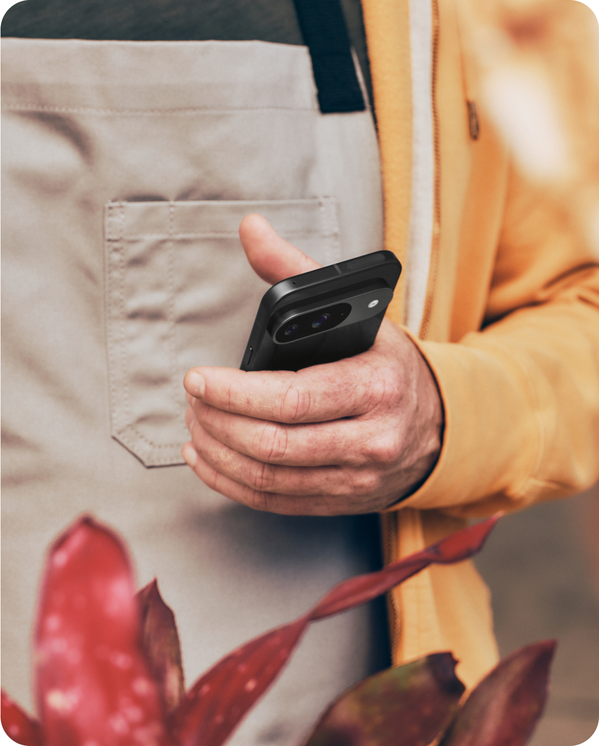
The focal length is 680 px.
1. Tell me how wide the apron pocket is. Measure in m. Number only.
0.114
2. Let me know the length of the apron pocket. Measure in m. Number only.
0.181
3. how far is it the black smartphone at x=322, y=313 to the apron pocket at x=185, y=302
Measure in m. Number only.
0.150
4. From this vantage point, how far off is the apron pocket in m? Number only.
0.460
